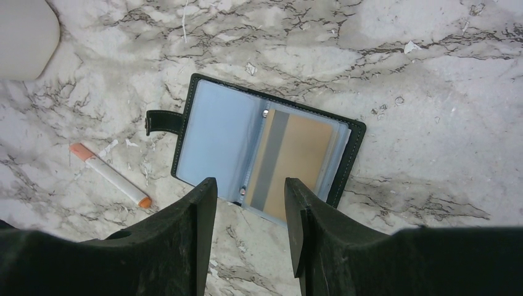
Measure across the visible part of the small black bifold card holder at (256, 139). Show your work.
Actual size ≈ 10.0 cm
Edges: (231, 201), (264, 93)
Size in pixels = √((264 - 231)² + (201 - 93)²) = 113 px
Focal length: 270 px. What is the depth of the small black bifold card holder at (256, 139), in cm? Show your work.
Distance = focal length · actual size / size in pixels = 270 · 10.0 / 113 = 23.9 cm
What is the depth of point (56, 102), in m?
0.32
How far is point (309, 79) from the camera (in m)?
0.21
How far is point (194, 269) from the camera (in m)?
0.10
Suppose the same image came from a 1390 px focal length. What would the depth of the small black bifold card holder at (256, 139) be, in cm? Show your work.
Distance = focal length · actual size / size in pixels = 1390 · 10.0 / 113 = 123.0 cm
